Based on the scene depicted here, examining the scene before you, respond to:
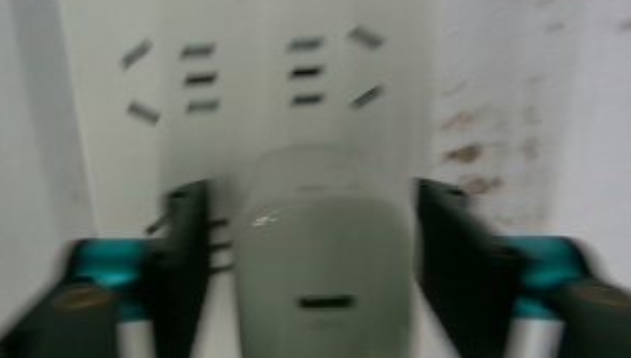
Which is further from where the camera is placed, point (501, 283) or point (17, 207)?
point (17, 207)

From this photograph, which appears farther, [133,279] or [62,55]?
[62,55]

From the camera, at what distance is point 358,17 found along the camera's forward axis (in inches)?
4.26

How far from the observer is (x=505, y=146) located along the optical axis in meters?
0.151

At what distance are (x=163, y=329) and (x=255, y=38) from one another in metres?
0.067

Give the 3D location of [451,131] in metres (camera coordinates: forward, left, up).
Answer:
(0.147, -0.041, 0.015)

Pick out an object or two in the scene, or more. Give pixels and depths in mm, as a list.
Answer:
- white charger (322, 306): 81 mm

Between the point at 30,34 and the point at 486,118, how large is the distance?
0.138 meters

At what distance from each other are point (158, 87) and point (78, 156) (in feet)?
0.155

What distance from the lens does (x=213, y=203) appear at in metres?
0.096

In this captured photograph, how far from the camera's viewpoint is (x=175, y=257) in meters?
0.071

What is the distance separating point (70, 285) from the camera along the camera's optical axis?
0.065 meters

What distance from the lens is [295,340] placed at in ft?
0.268

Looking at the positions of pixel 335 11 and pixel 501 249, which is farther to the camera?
pixel 335 11

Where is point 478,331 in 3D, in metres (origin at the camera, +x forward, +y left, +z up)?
(0.079, -0.027, -0.026)

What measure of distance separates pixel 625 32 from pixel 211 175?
0.428ft

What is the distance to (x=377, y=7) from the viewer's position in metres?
0.108

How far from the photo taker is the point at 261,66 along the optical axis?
10.7 centimetres
